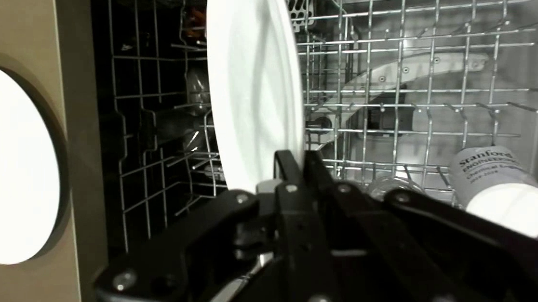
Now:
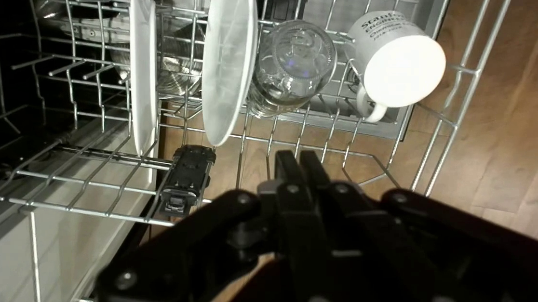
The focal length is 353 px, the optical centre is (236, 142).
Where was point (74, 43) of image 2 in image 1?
[215, 185]
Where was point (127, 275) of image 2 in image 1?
on the gripper
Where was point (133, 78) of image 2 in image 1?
hidden
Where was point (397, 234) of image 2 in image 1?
on the gripper
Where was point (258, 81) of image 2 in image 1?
hidden
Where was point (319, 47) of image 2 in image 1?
hidden
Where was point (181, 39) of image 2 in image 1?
hidden
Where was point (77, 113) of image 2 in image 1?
hidden
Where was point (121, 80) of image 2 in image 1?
hidden
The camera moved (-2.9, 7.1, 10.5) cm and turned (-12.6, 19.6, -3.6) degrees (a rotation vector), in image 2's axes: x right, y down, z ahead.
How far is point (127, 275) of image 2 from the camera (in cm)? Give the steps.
In image 1: it moves with the camera, so can't triangulate
Depth ≈ 8.6 cm
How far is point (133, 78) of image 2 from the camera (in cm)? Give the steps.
In image 1: hidden, so can't triangulate
Depth ≈ 30.8 cm
